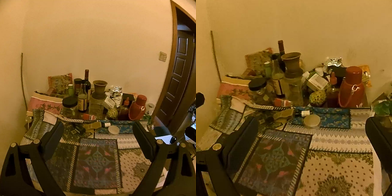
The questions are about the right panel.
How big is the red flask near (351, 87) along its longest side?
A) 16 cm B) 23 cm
A)
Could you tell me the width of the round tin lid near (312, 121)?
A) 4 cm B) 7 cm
B)
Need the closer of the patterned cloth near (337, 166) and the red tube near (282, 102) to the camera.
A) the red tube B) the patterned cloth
B)
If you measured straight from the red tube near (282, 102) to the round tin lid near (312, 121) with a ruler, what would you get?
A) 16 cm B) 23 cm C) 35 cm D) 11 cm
A)
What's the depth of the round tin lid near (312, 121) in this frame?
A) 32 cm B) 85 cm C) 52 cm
C)
